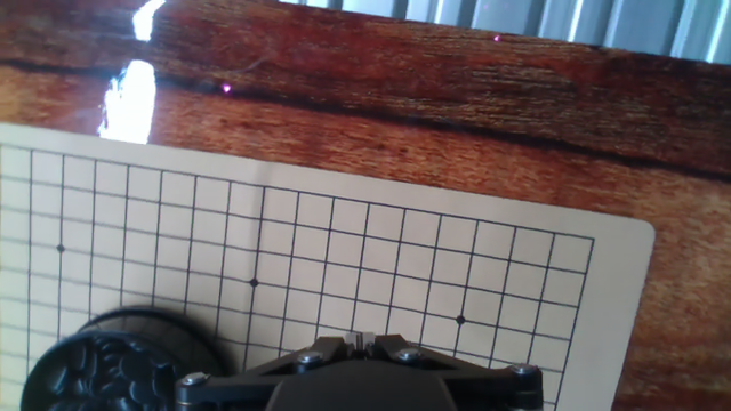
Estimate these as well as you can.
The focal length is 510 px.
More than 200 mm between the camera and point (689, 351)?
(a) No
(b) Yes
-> (b) Yes
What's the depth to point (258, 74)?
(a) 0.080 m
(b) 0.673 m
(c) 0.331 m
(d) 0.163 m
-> (c) 0.331 m
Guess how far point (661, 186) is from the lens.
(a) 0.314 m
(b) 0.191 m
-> (a) 0.314 m
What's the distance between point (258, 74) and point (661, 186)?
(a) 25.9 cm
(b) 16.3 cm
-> (a) 25.9 cm
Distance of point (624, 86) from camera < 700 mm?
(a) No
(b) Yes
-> (b) Yes
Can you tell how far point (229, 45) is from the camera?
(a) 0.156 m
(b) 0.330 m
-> (b) 0.330 m
